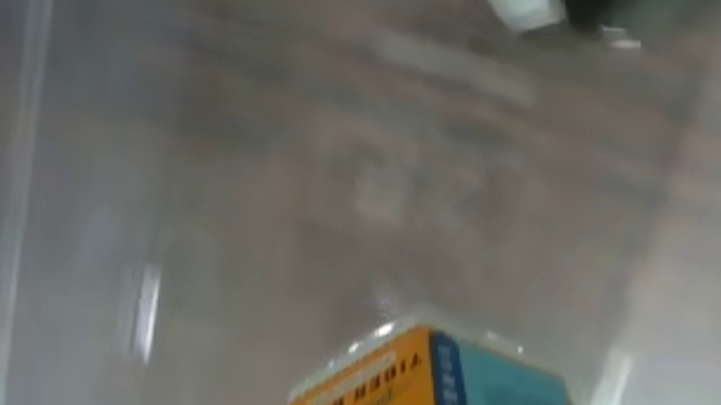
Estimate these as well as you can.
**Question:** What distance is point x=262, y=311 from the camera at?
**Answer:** That's 18.5 cm.

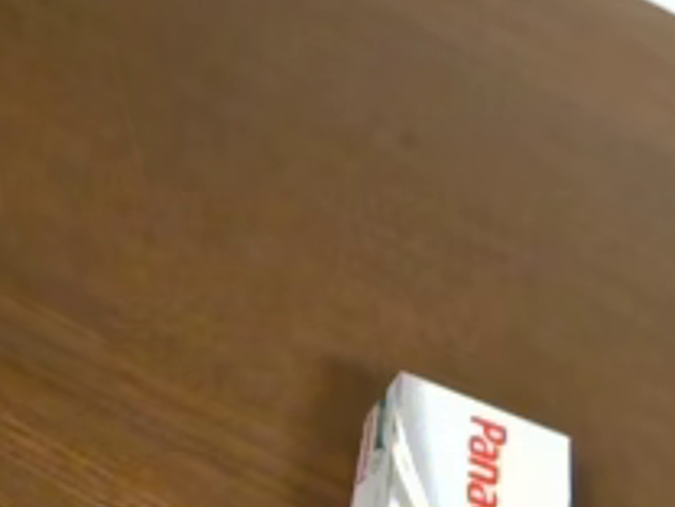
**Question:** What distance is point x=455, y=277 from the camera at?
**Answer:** That's 36.5 cm.

